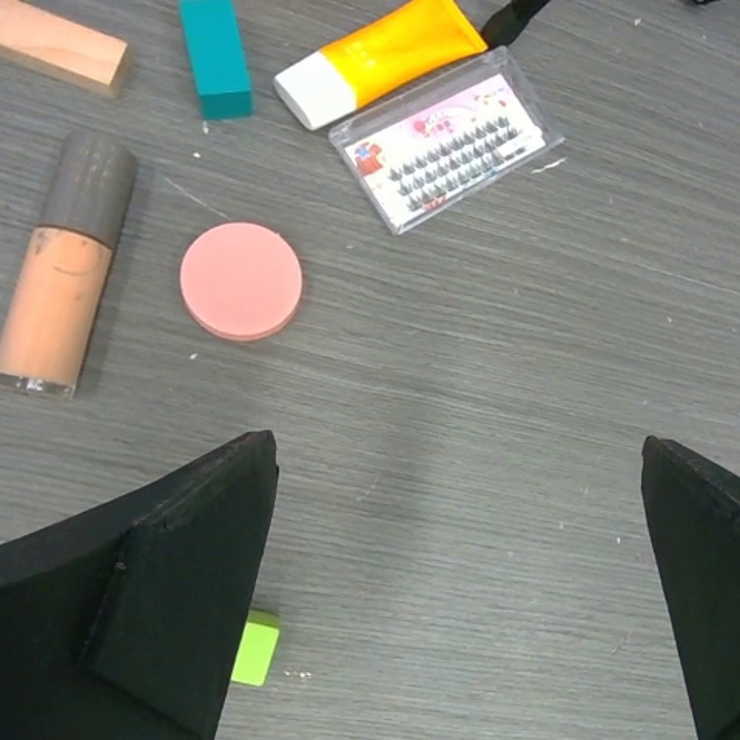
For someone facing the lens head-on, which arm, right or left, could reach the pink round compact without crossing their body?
right
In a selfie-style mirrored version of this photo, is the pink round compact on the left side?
no
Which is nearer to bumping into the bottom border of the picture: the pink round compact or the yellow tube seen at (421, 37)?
the pink round compact
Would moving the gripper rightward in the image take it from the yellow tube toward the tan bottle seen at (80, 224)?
no
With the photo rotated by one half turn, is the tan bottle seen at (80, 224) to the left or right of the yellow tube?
right
